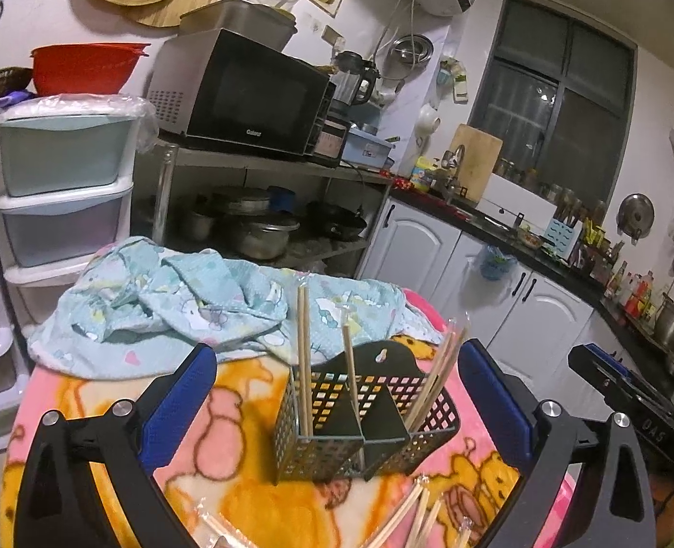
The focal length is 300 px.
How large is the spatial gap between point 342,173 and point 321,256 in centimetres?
35.7

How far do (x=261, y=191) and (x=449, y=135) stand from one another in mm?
1411

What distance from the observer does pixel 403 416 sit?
0.324 meters

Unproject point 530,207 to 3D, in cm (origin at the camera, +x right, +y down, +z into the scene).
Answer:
(124.4, -41.5, 157.5)

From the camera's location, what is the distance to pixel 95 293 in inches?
13.60

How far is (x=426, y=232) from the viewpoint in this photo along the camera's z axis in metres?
1.441

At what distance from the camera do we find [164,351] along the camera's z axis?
0.347m

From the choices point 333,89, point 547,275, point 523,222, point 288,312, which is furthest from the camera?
point 523,222

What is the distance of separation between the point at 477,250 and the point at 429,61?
1193 millimetres

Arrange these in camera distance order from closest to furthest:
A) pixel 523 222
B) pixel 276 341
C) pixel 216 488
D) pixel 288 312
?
pixel 216 488, pixel 276 341, pixel 288 312, pixel 523 222

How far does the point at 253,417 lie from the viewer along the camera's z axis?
323 mm

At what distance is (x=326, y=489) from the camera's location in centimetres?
26.4

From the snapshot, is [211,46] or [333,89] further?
[333,89]

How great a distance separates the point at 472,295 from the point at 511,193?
2.648 ft

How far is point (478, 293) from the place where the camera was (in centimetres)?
136.1

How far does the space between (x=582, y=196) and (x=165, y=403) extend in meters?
2.220

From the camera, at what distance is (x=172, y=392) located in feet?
0.258

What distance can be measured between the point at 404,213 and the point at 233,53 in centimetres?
116.1

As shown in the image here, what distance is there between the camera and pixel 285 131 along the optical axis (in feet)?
2.419

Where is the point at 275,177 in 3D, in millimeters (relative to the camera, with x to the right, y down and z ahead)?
(-286, -448, 1311)

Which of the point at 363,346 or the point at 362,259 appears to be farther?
the point at 362,259

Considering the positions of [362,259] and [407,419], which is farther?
[362,259]

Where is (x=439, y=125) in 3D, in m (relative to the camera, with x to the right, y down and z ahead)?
(0.705, -1.013, 1.763)
